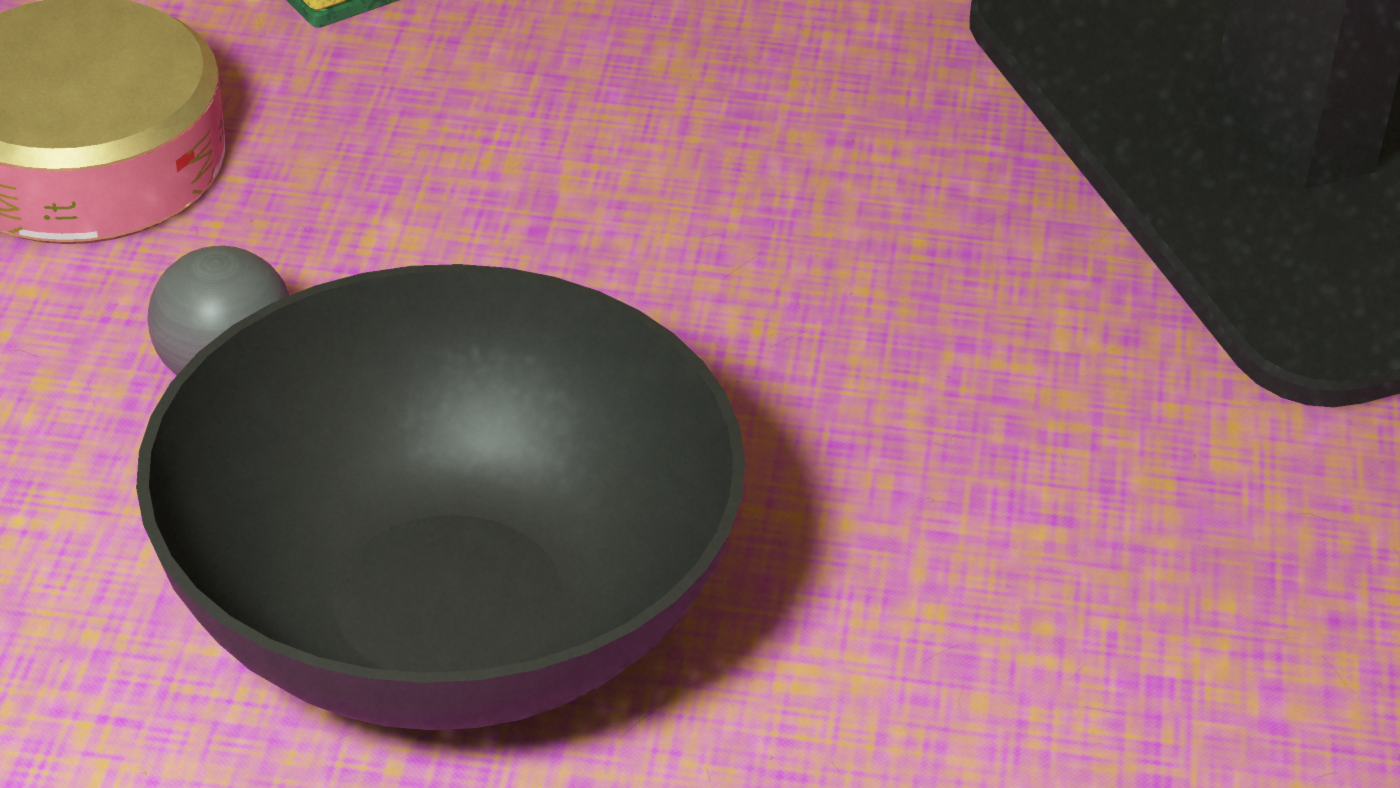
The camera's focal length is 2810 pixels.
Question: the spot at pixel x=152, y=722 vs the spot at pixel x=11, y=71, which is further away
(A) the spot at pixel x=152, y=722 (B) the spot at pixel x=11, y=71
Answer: (B)

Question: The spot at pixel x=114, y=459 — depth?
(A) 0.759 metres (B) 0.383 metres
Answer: (A)

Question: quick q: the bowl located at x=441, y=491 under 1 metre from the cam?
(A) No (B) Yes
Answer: (B)

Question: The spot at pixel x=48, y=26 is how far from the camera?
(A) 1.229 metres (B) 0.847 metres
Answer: (B)

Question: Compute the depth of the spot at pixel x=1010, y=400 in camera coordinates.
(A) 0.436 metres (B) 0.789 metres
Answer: (B)

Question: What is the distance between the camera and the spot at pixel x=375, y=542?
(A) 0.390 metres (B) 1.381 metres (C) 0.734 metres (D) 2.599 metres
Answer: (C)

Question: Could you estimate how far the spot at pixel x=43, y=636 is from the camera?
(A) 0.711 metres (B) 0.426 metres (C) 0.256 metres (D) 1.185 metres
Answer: (A)

